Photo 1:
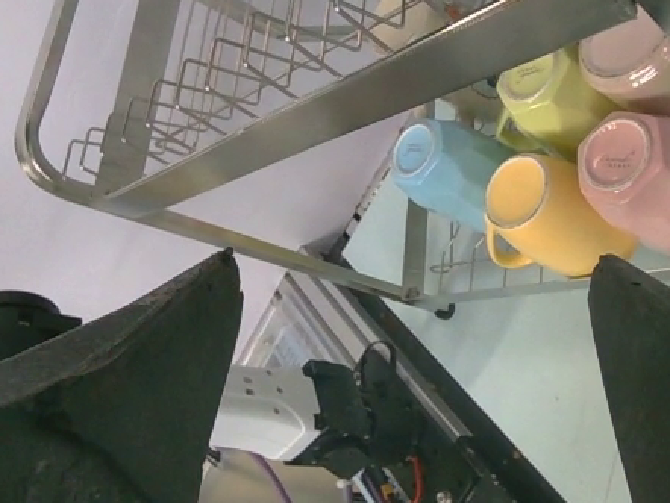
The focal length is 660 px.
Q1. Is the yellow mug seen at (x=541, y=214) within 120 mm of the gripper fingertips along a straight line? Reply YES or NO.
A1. NO.

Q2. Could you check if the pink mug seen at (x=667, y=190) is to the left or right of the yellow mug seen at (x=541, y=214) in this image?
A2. Right.

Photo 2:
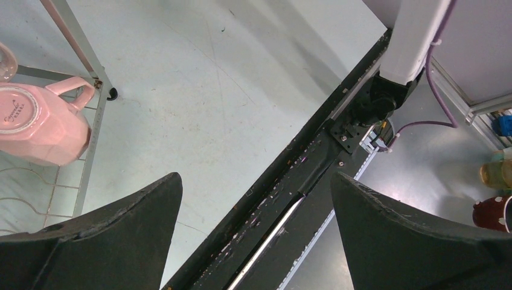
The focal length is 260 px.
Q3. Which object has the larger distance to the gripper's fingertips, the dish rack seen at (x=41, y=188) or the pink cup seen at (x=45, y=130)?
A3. The dish rack.

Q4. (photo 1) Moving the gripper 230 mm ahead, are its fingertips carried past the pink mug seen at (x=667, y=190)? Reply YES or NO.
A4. YES.

